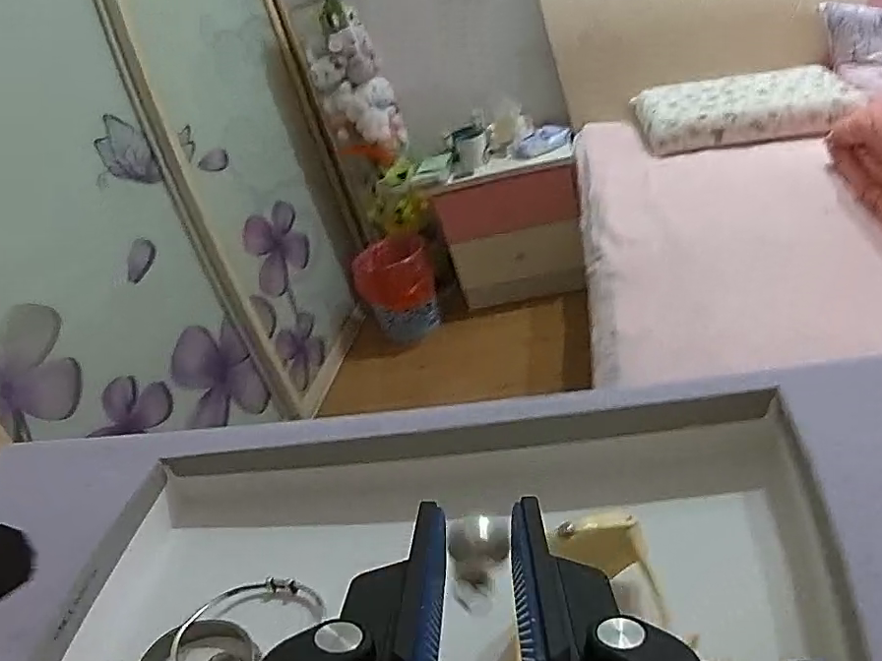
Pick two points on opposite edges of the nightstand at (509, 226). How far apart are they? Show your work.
Actual span ≈ 45.8 cm
Endpoints: (496, 159), (523, 298)
Apparent span = √((523 - 496)² + (298 - 159)²) = 142 px
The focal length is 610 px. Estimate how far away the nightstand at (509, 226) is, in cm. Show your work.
Distance = focal length × actual span / apparent span = 610 × 45.8 / 142 = 196.7 cm
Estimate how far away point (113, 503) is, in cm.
35.7
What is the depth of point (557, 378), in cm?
161.7
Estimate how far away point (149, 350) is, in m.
1.212
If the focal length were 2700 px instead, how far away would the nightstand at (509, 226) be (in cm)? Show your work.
Distance = focal length × actual span / apparent span = 2700 × 45.8 / 142 = 870.8 cm
